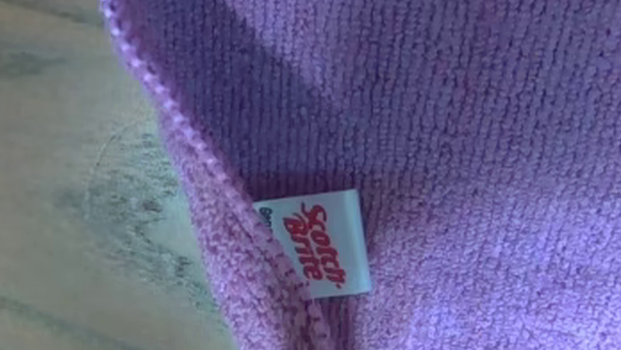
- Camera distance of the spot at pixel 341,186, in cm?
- About 11.1 cm.
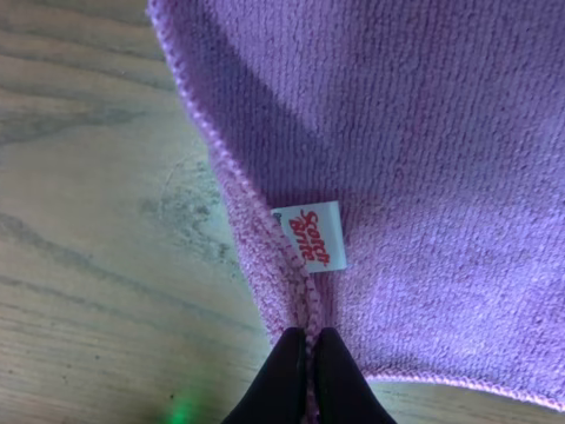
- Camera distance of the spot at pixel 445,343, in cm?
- About 12.2 cm.
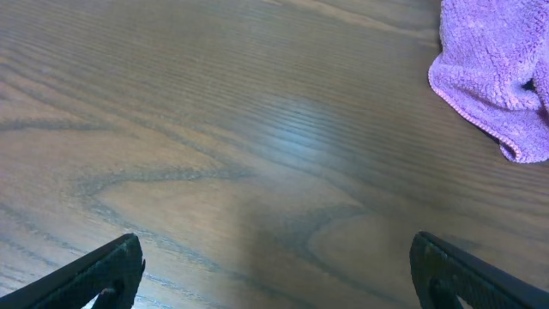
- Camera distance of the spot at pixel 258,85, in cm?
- About 22.8 cm.
